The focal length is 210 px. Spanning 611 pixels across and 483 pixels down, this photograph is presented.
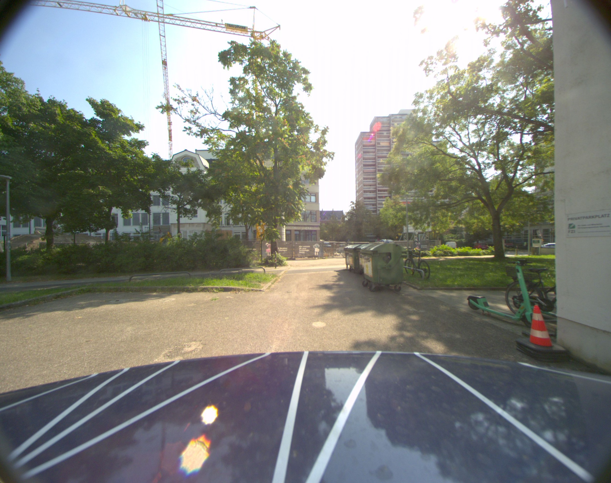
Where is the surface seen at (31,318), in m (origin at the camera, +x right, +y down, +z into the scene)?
(-6.24, 1.69, 4.86)

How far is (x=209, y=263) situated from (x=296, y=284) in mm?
7186

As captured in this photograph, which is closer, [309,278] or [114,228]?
[309,278]

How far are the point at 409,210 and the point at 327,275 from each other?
34.9 feet

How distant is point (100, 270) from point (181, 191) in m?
5.90

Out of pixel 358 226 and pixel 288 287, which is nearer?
pixel 288 287

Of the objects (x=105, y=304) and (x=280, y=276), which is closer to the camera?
(x=105, y=304)

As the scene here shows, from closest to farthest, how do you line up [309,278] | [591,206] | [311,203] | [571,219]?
1. [591,206]
2. [571,219]
3. [309,278]
4. [311,203]

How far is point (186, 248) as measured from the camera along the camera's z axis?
499 inches

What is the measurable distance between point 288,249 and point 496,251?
17142 millimetres

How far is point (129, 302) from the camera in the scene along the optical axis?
6.09 m

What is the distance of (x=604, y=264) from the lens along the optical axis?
2.27 m

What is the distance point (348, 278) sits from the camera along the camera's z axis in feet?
31.9

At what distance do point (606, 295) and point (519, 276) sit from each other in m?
1.59

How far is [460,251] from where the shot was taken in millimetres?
22868

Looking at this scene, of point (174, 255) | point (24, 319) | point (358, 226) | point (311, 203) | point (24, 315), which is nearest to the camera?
point (24, 319)

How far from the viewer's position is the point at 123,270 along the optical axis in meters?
11.2

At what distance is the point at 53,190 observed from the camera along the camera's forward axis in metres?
12.9

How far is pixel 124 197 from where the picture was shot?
1228cm

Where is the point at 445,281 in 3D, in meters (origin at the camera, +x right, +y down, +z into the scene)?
(4.73, 1.29, 7.31)

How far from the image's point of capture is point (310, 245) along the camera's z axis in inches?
938

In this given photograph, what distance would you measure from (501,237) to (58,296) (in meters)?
22.4

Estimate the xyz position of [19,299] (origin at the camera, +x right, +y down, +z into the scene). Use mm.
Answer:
(-8680, 1665, 6486)
